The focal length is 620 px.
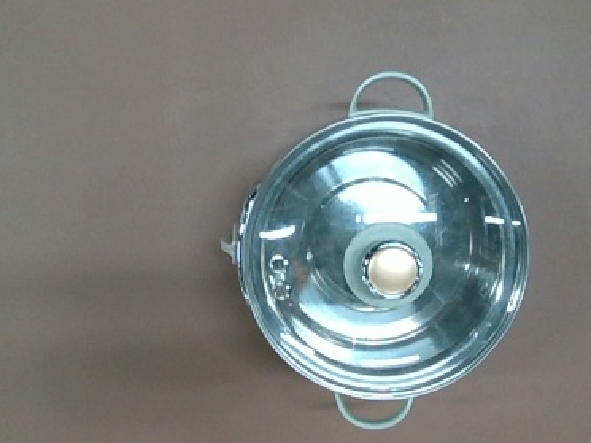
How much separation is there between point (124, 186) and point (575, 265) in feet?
1.584

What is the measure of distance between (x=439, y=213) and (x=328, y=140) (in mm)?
146

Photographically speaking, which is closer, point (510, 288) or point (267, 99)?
point (510, 288)

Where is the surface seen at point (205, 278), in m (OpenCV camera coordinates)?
(-0.094, 0.061, 0.653)

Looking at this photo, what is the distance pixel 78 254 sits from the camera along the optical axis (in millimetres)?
655

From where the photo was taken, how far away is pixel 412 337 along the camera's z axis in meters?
0.580

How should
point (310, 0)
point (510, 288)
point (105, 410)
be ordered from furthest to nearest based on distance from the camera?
point (105, 410)
point (310, 0)
point (510, 288)

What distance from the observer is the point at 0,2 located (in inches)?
24.97

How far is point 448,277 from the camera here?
593mm

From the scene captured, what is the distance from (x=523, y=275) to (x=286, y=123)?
0.277 m

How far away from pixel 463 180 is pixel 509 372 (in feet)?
0.781

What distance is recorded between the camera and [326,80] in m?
0.632

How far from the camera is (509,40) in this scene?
24.53 inches

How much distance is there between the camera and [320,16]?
627 millimetres

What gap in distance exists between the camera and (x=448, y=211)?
0.595 meters

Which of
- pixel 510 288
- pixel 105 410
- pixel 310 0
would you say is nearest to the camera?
pixel 510 288

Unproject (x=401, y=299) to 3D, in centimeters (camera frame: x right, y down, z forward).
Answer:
(8.4, 6.2, 48.4)

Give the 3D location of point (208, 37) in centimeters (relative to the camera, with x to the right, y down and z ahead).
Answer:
(-8.7, -18.7, 63.1)

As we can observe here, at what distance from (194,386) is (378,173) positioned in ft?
0.992

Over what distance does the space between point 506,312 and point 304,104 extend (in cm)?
28.5

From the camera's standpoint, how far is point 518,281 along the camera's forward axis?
1.754 feet

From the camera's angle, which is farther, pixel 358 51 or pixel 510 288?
pixel 358 51
